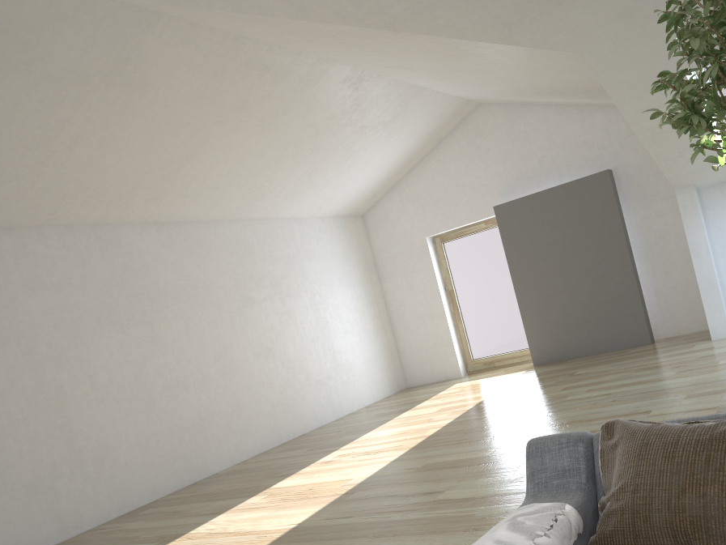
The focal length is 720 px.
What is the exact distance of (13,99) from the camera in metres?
5.39

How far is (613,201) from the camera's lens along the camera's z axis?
348 inches

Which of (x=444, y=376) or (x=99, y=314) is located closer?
(x=99, y=314)

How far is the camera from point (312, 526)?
448 cm

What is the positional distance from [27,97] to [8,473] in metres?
3.00

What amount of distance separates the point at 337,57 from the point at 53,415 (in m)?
4.13

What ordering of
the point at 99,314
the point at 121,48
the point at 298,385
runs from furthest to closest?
the point at 298,385
the point at 99,314
the point at 121,48

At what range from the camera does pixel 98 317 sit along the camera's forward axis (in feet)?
23.3

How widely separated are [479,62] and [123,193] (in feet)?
11.7

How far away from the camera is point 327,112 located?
26.1ft

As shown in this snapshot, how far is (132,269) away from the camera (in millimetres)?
7557

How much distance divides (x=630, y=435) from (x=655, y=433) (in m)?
0.08

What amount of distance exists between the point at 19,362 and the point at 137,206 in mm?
1954

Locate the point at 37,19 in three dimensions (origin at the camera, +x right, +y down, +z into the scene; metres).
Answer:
(-2.08, -1.61, 4.92)

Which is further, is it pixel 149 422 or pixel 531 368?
pixel 531 368

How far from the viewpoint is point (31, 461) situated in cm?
619

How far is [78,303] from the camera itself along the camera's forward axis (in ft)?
22.8

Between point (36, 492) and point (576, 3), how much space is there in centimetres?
577

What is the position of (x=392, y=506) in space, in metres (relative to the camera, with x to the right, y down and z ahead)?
(0.18, 1.48, 4.44)

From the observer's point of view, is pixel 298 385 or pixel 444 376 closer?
pixel 298 385

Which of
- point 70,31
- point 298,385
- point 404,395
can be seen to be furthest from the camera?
point 404,395

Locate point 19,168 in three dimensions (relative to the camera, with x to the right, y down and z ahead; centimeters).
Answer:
(-274, -82, 605)

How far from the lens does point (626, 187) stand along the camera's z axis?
9.04 meters
